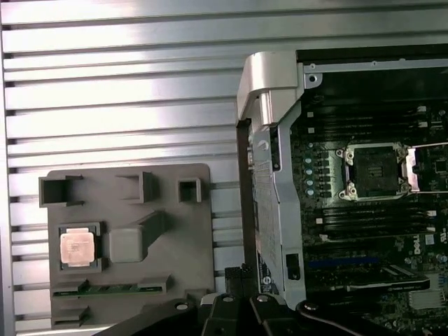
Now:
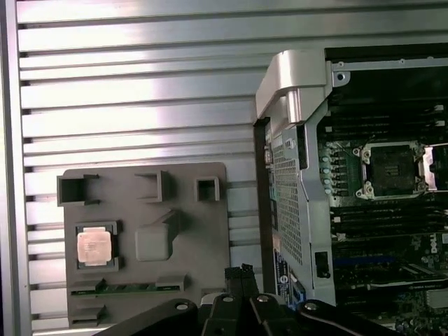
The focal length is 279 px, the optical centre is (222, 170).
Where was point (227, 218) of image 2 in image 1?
[211, 219]
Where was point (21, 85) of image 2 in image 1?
[5, 86]
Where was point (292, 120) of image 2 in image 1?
[265, 121]
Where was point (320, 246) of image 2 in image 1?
[291, 248]
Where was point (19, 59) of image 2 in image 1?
[4, 60]
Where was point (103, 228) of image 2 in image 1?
[86, 229]
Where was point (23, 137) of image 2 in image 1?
[7, 138]
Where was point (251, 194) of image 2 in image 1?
[235, 195]
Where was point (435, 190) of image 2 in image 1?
[418, 191]
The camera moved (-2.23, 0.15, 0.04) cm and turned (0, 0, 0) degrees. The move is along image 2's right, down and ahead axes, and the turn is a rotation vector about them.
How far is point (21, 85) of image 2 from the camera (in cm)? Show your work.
Same point in image 1: (5, 86)
Lens distortion: small
Without the rotation = (5, 86) rotated by (0, 0, 0) degrees = (5, 86)
Shift in x = 5 − 21 = -16 px
Pixels from centre = 5 − 222 = -217 px
Depth = (focal length × move right − pixels from centre × move ahead) ÷ shift = (279 × (-2.23) − (-217) × 0.04) ÷ (-16) = (-622.17 − (-8.68)) ÷ (-16) = -613.49 ÷ (-16) = 38.3 cm
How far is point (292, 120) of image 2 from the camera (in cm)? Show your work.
Same point in image 1: (265, 121)
Lens distortion: small
Without the rotation = (265, 121) rotated by (0, 0, 0) degrees = (265, 121)
Shift in x = 265 − 292 = -27 px
Pixels from centre = 265 − 222 = 43 px
Depth = (focal length × move right − pixels from centre × move ahead) ÷ shift = (279 × (-2.23) − 43 × 0.04) ÷ (-27) = (-622.17 − 1.72) ÷ (-27) = -623.89 ÷ (-27) = 23.1 cm
